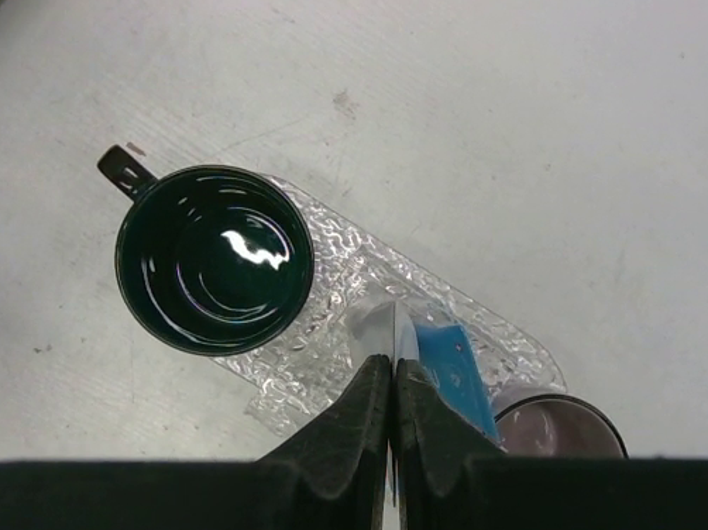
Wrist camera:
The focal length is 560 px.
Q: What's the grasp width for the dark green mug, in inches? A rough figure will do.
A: About 3 in, judging by the image.
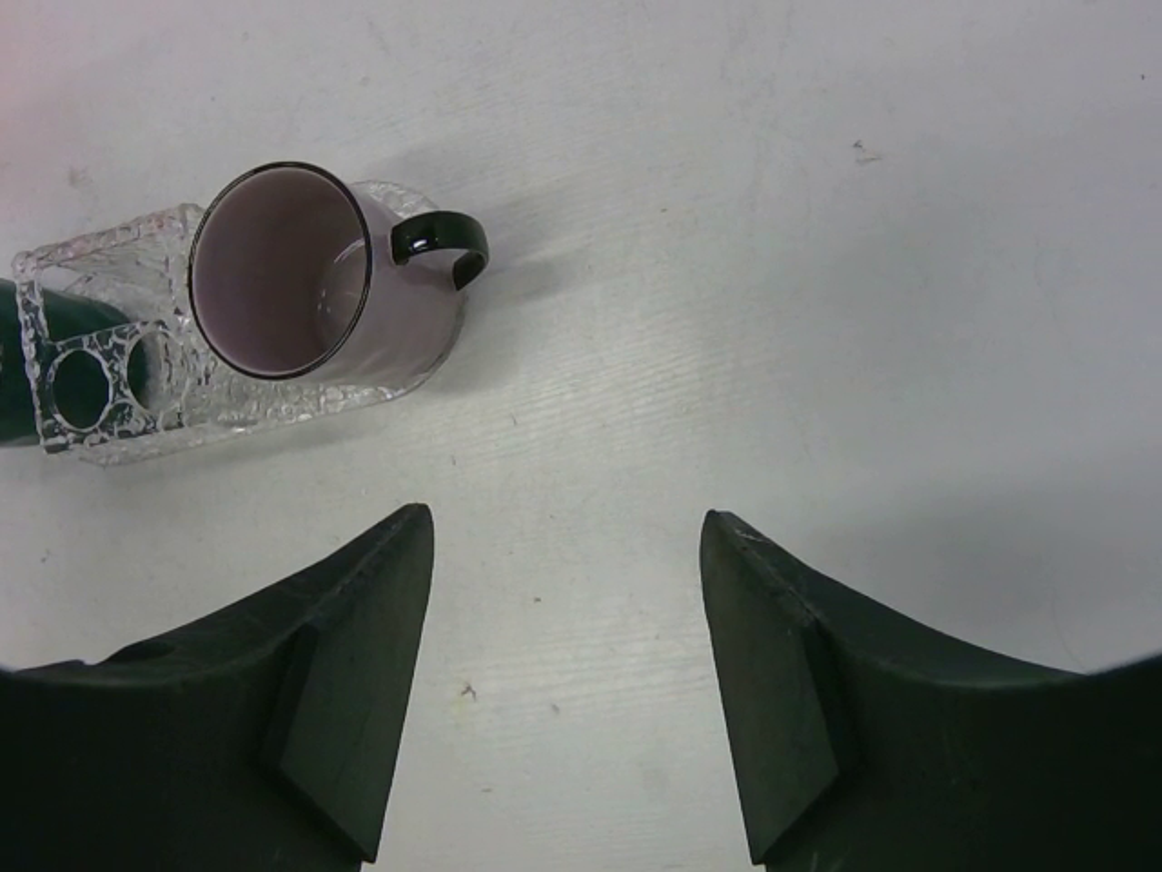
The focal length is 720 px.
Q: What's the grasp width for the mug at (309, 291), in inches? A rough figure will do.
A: About 3 in, judging by the image.
